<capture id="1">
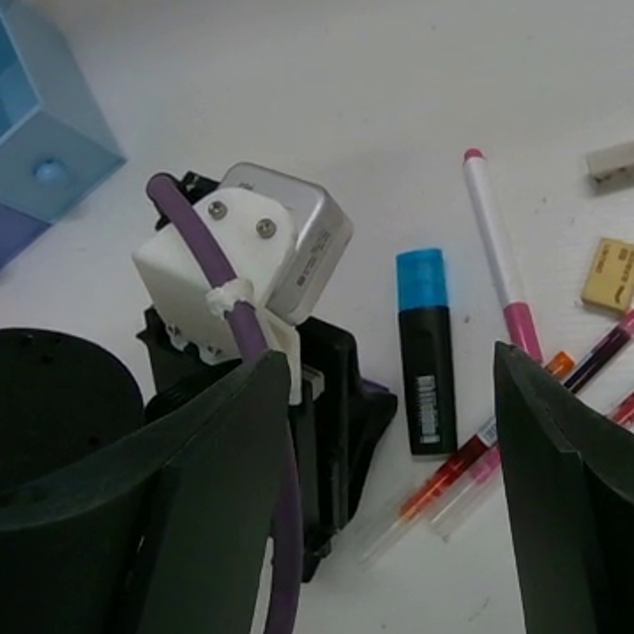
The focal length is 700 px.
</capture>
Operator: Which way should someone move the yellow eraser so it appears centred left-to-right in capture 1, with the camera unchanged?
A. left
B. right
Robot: A
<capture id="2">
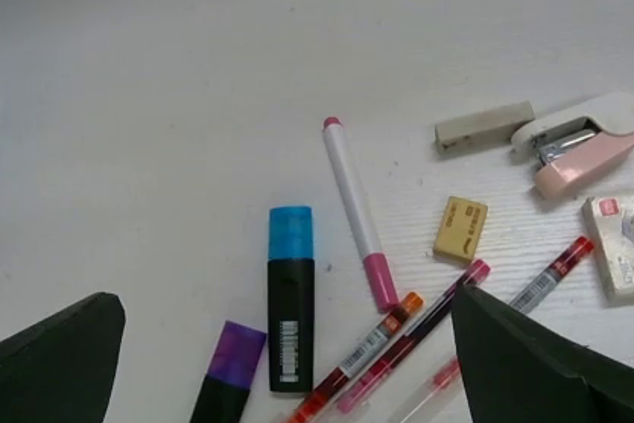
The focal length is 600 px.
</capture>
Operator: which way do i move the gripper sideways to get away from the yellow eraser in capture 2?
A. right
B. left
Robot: B
